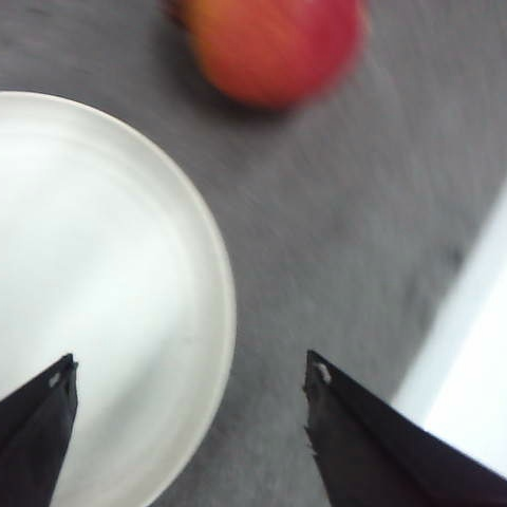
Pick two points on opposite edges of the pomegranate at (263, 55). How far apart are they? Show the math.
Actual size ≈ 7.3 cm
Opposite edges: (194, 55), (356, 55)
Size in pixels = 356 - 194 = 162 px
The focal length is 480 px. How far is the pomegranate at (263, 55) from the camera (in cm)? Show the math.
Distance from the camera = focal length * actual size / size in pixels = 480 * 7.3 / 162 = 21.6 cm
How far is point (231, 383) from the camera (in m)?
0.23
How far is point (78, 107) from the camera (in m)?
0.23
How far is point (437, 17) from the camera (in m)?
0.27
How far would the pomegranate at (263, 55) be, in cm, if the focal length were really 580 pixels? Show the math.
Distance from the camera = focal length * actual size / size in pixels = 580 * 7.3 / 162 = 26.1 cm
